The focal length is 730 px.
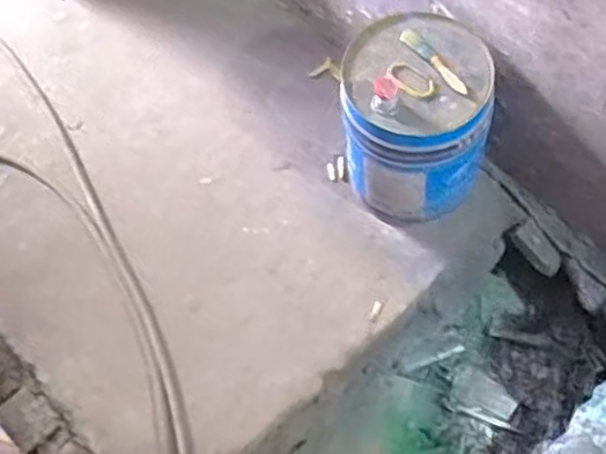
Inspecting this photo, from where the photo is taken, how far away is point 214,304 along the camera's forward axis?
153.0 centimetres

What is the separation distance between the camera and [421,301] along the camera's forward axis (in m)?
1.537

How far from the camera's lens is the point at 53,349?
5.006ft

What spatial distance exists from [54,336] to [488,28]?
3.424 feet

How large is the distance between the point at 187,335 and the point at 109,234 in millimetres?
296

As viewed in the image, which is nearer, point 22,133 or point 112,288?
point 112,288

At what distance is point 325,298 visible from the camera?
1.532m

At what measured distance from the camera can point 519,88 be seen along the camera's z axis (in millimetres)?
1375

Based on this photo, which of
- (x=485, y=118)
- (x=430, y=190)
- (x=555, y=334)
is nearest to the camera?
(x=485, y=118)

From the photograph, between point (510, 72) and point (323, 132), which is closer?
point (510, 72)

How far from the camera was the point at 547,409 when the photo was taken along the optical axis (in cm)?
159.1

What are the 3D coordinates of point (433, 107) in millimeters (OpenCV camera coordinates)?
(232, -214, 1276)

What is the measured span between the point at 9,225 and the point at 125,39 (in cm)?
53.7

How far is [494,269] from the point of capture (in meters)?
1.770

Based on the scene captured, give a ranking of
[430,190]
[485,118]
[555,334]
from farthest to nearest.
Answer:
[555,334] > [430,190] > [485,118]

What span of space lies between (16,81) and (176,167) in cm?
44.1

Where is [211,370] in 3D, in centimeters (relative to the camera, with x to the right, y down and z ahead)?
(-17.2, 27.4, 144.6)

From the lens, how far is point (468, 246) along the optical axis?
171.4 centimetres

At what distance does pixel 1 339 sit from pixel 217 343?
0.438 meters

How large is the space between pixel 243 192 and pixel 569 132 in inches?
28.69

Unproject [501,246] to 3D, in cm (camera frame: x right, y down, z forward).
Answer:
(47.7, 4.6, 170.9)

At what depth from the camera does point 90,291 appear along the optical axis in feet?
5.102

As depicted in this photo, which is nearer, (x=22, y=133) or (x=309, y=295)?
(x=309, y=295)
